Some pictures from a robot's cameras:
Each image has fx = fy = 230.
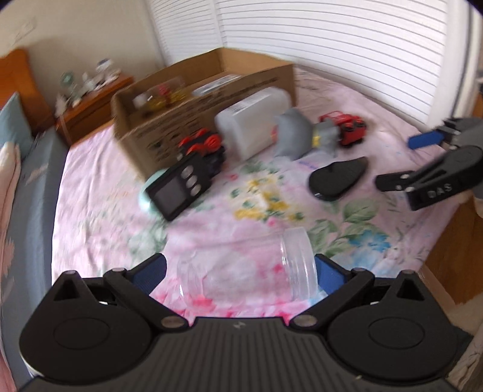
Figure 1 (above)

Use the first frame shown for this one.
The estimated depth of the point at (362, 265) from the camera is 0.16m.
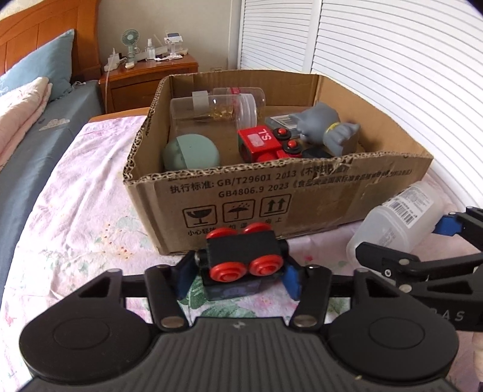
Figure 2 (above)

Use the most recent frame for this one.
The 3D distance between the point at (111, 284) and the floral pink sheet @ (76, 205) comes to 0.17m.
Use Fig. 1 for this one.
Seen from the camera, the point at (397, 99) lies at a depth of 0.38m.
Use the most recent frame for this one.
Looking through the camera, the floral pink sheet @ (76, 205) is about 0.19m away.
